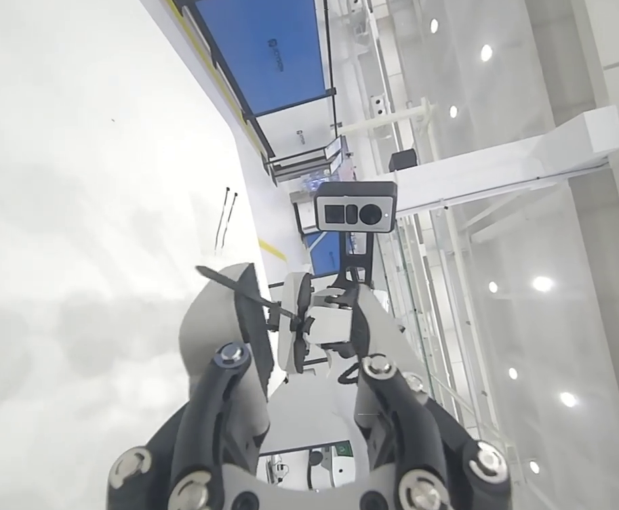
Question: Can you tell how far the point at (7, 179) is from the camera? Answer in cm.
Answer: 18.2 cm.

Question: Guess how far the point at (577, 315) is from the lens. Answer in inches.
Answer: 117.1 in.

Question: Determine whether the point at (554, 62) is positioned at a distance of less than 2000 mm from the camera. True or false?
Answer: False.

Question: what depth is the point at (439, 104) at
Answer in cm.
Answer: 418.1 cm.

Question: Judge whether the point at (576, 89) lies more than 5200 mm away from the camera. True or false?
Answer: False.

